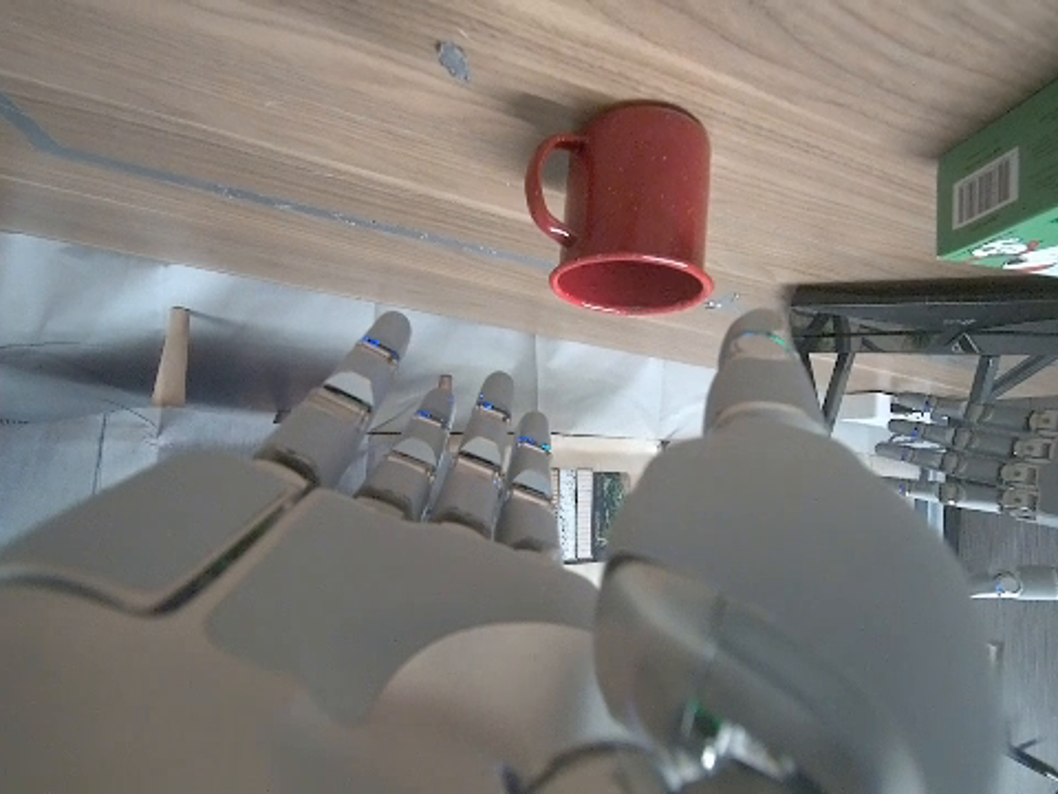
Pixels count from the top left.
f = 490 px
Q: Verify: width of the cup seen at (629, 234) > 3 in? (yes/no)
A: yes
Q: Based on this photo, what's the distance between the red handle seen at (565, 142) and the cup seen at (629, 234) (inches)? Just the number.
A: 2.5
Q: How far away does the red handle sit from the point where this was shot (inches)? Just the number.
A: 10.3
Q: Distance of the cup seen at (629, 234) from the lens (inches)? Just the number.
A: 9.5
